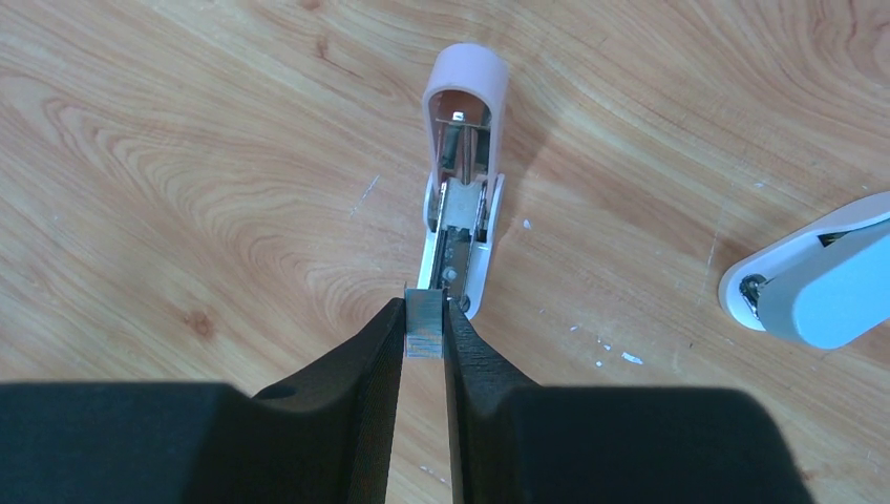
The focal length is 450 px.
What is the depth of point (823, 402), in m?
0.175
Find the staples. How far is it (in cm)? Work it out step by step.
Pixel: (424, 331)
Edge pixels: (424, 289), (424, 358)
Apparent size = 358 − 289 = 69 px
Physical size ≈ 2.4 cm
Depth = focal length × physical size ÷ apparent size = 450 × 2.4 ÷ 69 = 15.7 cm
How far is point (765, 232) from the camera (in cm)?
17.3
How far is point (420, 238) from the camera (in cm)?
19.6
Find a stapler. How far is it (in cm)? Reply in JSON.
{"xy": [459, 200], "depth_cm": 17.1}
